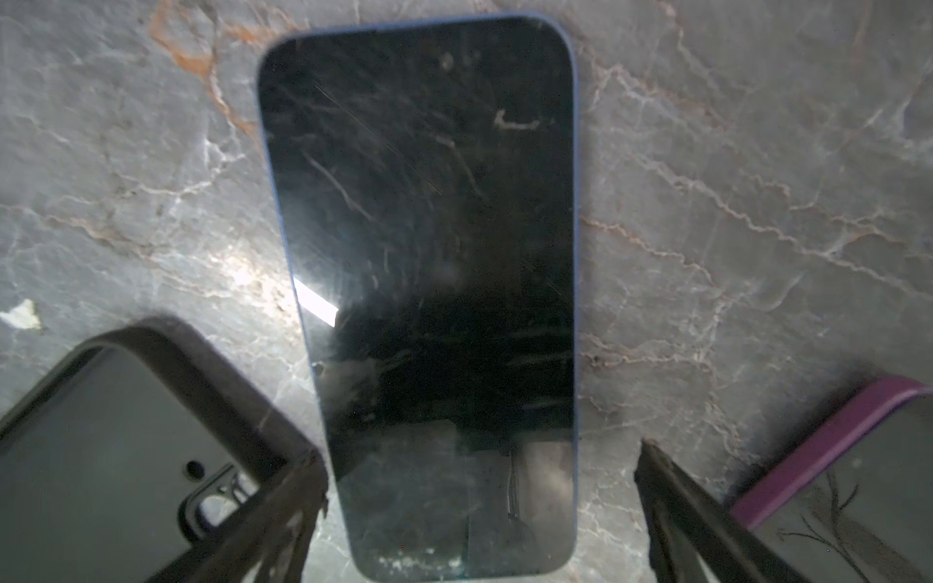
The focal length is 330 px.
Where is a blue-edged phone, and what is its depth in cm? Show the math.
Pixel: (424, 283)
Opposite edges: (297, 309), (575, 291)
Size in the image = √((575 - 297)² + (309 - 291)²) = 279 px
Real size ≈ 7.2 cm
Depth = focal length × real size / size in the image = 330 × 7.2 / 279 = 8.5 cm
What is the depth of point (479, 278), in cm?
8.5
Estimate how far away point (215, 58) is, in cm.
8.0
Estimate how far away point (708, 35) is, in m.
0.08
